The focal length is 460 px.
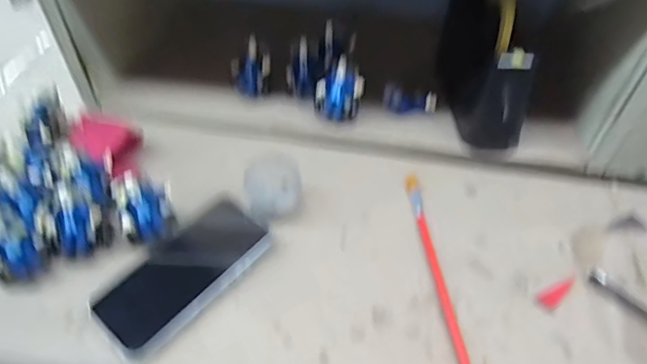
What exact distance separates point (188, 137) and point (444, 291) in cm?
33.7

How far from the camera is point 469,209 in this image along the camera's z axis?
1.514 feet

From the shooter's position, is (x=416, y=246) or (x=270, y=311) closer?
(x=270, y=311)

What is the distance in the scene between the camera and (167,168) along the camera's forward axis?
51.6 cm

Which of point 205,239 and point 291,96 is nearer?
point 205,239

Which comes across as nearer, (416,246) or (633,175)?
(416,246)

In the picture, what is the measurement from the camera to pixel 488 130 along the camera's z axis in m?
0.493

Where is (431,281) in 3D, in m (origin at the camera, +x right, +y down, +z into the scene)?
(0.096, 0.089, 0.407)

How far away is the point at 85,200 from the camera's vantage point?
0.414 metres

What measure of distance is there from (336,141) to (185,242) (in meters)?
0.202

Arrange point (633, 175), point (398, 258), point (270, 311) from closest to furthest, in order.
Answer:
1. point (270, 311)
2. point (398, 258)
3. point (633, 175)

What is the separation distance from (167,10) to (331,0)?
0.903ft

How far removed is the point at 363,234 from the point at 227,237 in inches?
5.15

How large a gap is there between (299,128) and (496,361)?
0.312 meters

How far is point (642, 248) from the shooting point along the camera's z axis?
0.431m

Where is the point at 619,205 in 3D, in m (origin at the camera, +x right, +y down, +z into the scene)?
(0.302, 0.023, 0.465)

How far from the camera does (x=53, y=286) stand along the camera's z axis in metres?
0.403

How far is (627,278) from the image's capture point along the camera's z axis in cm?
40.7

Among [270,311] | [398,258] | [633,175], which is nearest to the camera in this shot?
[270,311]

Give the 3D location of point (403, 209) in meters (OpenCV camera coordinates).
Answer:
(0.081, 0.027, 0.463)

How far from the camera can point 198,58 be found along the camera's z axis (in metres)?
0.808

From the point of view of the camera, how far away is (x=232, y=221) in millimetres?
435

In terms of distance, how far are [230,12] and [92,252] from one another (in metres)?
0.516
